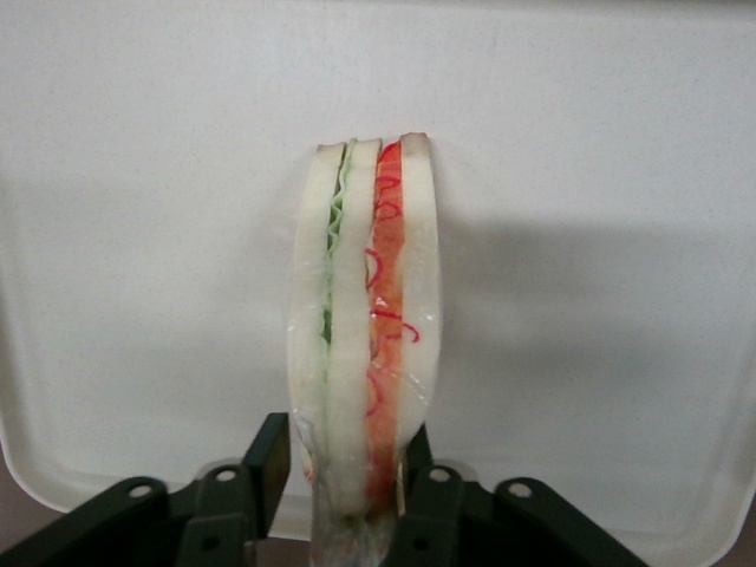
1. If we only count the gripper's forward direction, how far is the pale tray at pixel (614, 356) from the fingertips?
4.9 centimeters
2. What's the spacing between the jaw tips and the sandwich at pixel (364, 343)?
4.7 centimeters
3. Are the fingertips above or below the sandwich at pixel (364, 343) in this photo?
Below
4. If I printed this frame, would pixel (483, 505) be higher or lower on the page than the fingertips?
Lower
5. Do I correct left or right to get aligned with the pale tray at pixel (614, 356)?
Right
